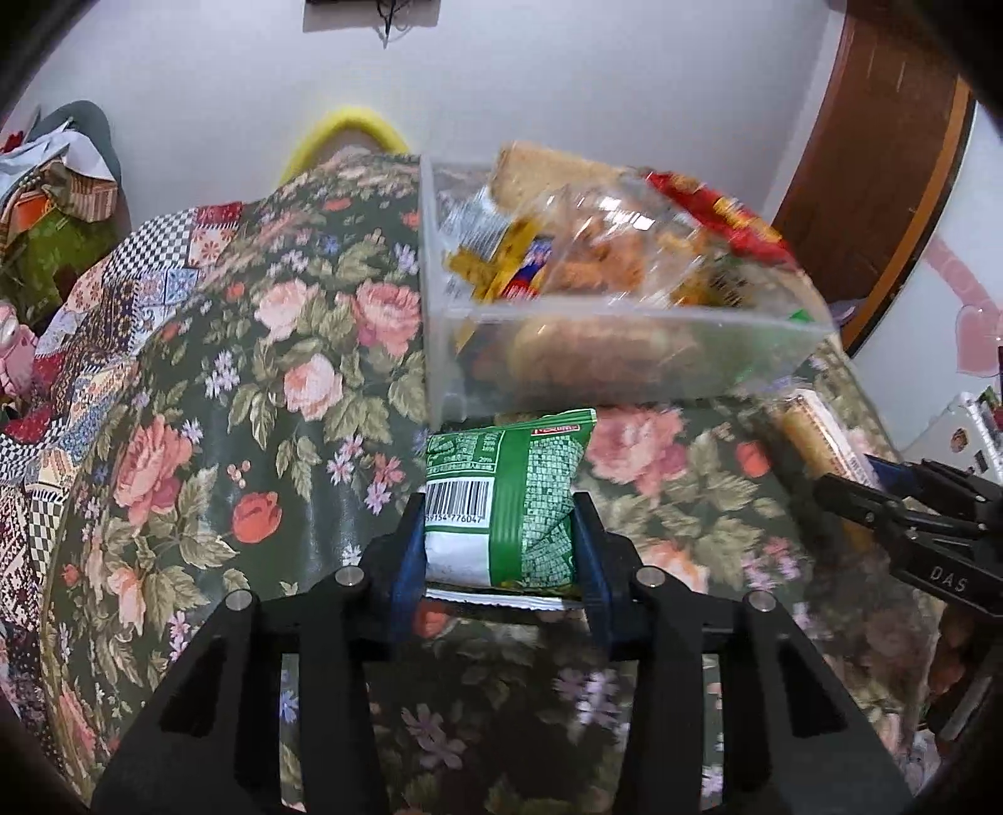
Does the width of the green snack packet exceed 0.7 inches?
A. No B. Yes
B. Yes
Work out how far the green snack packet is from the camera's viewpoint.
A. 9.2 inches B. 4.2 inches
B. 4.2 inches
